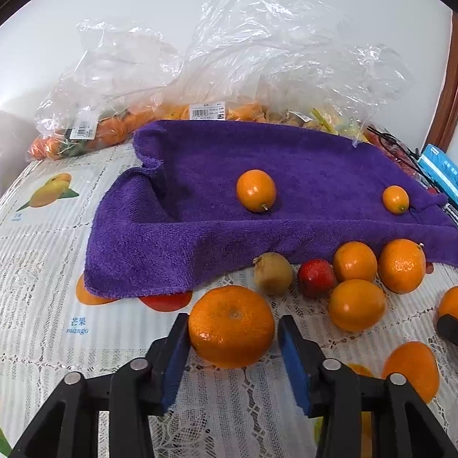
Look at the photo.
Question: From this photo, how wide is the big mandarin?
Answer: approximately 40 mm

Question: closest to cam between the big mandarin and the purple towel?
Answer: the big mandarin

